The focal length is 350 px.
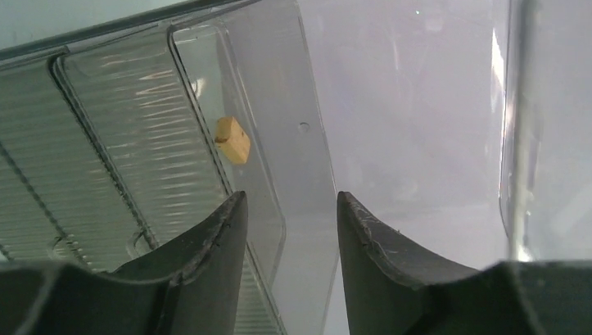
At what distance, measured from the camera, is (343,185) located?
35.0cm

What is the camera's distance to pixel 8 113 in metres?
0.15

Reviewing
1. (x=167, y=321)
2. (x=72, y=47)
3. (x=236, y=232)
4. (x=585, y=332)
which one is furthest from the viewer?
(x=72, y=47)

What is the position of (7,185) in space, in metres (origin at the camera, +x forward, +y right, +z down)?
(0.172, -0.141, 0.009)

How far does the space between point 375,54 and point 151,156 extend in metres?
0.24

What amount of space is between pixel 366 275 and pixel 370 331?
0.01 metres

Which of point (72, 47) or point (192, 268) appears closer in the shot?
point (192, 268)

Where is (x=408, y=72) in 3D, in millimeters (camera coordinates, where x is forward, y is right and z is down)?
(311, 100, -85)

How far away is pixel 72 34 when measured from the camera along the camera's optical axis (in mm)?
116

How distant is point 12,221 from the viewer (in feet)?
0.61

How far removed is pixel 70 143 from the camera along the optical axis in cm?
15.0

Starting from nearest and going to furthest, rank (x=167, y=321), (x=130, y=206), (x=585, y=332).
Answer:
(x=585, y=332), (x=167, y=321), (x=130, y=206)

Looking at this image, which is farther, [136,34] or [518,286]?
[136,34]

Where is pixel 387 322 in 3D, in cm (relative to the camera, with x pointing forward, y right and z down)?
(6.5, 1.7, 2.8)

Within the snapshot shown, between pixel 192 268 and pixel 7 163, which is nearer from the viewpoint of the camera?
pixel 192 268

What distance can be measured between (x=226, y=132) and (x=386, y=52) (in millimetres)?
167

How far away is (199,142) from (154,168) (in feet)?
0.09

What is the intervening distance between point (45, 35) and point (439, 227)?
350 millimetres

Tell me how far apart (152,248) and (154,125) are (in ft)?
0.23

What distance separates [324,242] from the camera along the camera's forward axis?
1.142ft

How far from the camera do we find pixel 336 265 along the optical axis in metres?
0.33

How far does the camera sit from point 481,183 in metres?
0.31

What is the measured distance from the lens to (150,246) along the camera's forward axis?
17.4 centimetres
